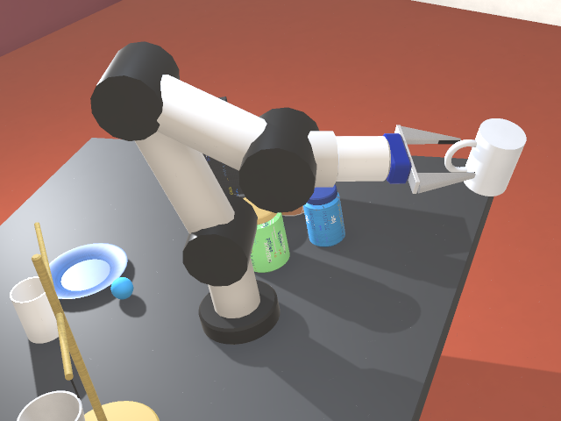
Question: How far away from the viewer does the plate at (x=87, y=269) sit? Roughly is fine.
Answer: 5ft

Question: How far away from the viewer does pixel (x=230, y=96) sit? Roughly is fine.
Answer: 12ft

Question: How far away from the viewer does pixel (x=319, y=184) sit? Roughly is fine.
Answer: 4ft

Question: How far away from the viewer does the jar at (x=324, y=217) sit? Roughly is fine.
Answer: 5ft

Question: How far away from the viewer does the mug at (x=490, y=156) sit? Roughly is fine.
Answer: 4ft

Question: How far away from the viewer does pixel (x=71, y=293) sit? Roughly is fine.
Answer: 5ft

